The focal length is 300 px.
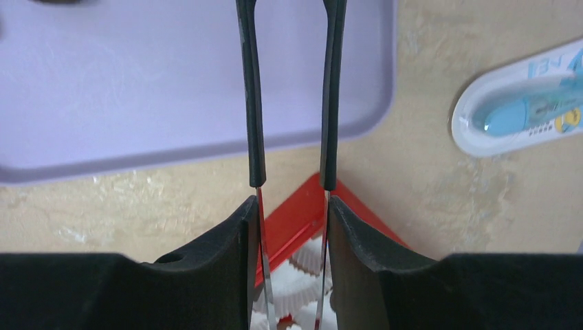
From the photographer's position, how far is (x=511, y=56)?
226 millimetres

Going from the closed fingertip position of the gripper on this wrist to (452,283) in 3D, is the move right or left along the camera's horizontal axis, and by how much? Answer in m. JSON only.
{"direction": "right", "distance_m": 0.020}

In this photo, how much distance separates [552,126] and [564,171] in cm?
5.6

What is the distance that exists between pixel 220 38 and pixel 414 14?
0.443 ft

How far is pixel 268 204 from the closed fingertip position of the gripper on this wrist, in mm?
106

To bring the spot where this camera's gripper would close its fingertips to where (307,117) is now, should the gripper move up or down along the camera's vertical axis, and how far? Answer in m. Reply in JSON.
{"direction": "up", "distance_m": 0.054}

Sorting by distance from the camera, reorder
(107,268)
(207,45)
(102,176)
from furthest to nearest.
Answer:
(102,176) → (207,45) → (107,268)

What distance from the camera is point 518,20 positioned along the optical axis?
21.6cm

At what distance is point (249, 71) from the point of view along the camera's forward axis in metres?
0.12

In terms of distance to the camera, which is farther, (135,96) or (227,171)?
(227,171)

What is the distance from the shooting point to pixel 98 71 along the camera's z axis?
196 millimetres

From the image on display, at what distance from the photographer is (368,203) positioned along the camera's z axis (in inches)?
10.33

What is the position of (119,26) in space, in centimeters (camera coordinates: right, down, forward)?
(-11.3, -9.1, 18.8)

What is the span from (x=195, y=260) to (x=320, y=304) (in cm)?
24.6

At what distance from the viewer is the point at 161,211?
24.4 cm

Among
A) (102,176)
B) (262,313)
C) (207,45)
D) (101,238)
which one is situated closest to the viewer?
(207,45)

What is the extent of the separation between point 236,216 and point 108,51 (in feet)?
0.53

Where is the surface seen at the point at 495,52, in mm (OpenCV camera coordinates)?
(150, -89, 223)

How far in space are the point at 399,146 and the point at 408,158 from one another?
0.050ft

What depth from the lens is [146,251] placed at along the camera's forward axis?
0.844ft

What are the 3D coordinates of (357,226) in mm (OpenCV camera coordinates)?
(20, 19, 100)

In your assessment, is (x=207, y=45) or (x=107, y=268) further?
(x=207, y=45)

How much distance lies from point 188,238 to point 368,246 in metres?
0.21

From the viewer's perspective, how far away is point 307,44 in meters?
0.20

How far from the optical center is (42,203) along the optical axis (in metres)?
0.23

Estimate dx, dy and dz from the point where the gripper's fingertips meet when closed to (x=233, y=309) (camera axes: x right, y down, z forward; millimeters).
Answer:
(-15, 22, -72)

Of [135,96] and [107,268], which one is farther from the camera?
[135,96]
